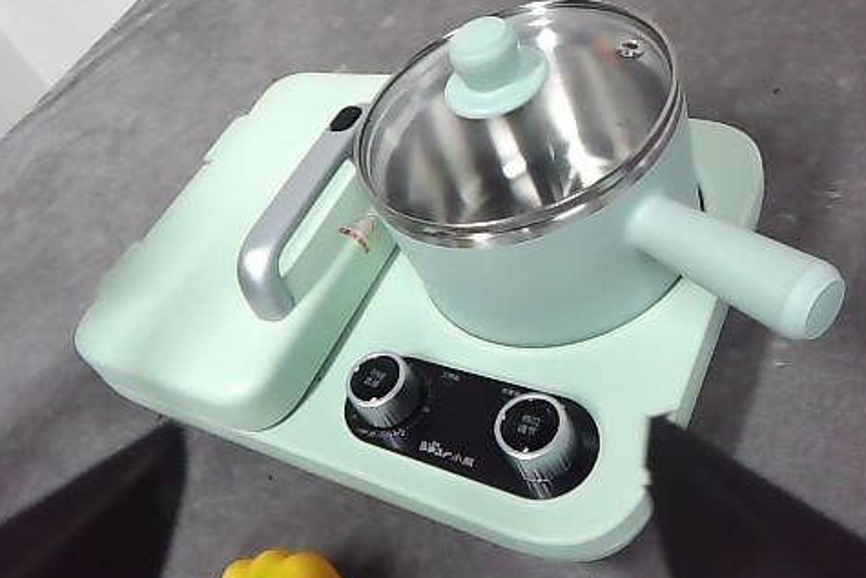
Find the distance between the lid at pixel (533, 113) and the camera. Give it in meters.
Approx. 0.365 m.
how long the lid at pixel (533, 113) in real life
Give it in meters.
Approx. 0.151 m.
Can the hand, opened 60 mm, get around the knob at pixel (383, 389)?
Yes.
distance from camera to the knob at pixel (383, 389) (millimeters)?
Approx. 400 mm.
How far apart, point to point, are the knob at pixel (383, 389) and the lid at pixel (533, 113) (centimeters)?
Approx. 14.9 cm.
